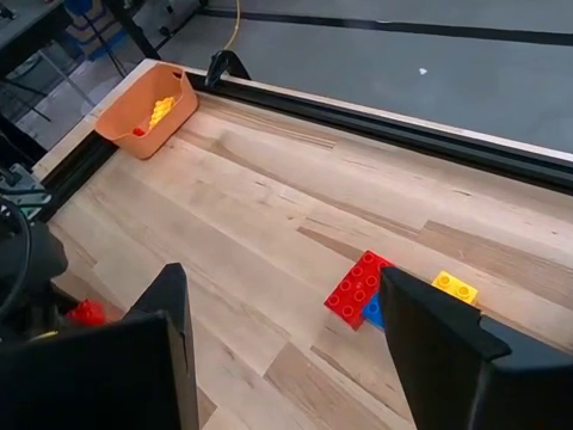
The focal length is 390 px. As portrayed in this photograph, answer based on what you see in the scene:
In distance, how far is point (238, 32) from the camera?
267.6 cm

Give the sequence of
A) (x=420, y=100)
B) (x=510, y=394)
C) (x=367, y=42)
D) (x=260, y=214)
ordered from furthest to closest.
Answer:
(x=367, y=42)
(x=420, y=100)
(x=260, y=214)
(x=510, y=394)

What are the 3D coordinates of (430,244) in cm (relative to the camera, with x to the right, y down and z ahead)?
(13.1, 2.7, 35.0)

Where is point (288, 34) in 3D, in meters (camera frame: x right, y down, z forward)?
(0.012, -1.132, 2.420)

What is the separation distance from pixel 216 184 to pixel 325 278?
0.708 ft

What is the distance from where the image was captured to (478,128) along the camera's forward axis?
1.460 metres

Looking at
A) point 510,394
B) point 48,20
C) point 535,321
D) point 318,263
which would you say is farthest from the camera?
point 48,20

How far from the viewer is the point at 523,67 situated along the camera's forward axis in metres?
1.555

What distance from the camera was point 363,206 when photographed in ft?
1.318

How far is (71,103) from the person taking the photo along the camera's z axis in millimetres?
3062

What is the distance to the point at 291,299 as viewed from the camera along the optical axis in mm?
374

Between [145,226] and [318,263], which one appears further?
[145,226]

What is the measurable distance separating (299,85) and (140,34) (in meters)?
1.271

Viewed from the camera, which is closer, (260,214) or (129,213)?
(260,214)

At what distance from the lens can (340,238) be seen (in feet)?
1.284

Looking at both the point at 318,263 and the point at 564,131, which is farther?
the point at 564,131

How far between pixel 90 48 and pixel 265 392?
12.526 ft

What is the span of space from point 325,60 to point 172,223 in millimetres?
1857

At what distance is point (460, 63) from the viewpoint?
1.703 metres

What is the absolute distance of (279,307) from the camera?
1.229 ft

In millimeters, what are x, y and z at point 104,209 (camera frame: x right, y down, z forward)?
(-271, -8, 580)

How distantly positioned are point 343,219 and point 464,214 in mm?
117

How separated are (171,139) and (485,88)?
4.703 ft
